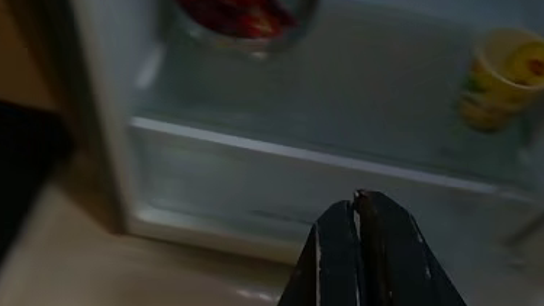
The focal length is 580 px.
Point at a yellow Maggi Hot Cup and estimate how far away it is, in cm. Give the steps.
Location: (517, 65)
Endpoints: (476, 44), (526, 104)
Size in pixels = sqrt((526 - 476)**2 + (104 - 44)**2) = 78 px
True size ~ 7.8 cm
Distance = focal length * true size / size in pixels = 580 * 7.8 / 78 = 58.0 cm
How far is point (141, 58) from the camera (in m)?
0.576
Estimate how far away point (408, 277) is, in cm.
7.9
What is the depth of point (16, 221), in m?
0.763
